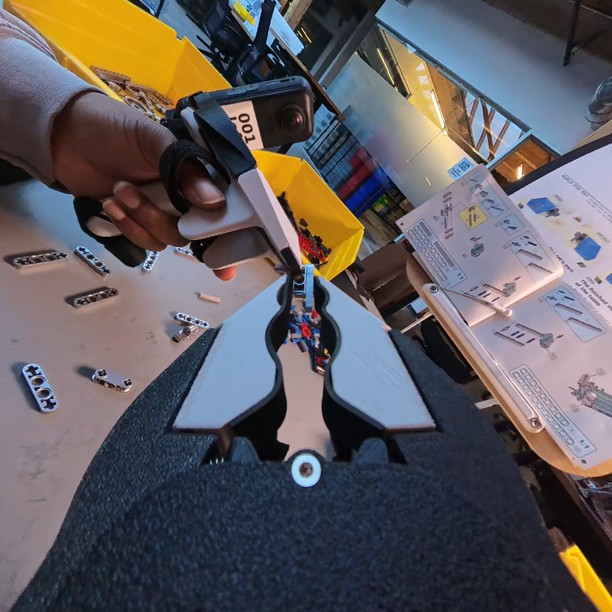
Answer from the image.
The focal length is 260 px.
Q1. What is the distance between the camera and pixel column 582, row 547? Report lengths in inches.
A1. about 55.0 in

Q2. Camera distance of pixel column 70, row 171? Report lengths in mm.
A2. about 170 mm

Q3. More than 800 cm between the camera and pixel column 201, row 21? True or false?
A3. false

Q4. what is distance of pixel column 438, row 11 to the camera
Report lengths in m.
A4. about 3.776 m

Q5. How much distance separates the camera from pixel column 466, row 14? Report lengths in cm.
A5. about 356.2 cm

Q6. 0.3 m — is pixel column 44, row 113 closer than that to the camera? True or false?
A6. true

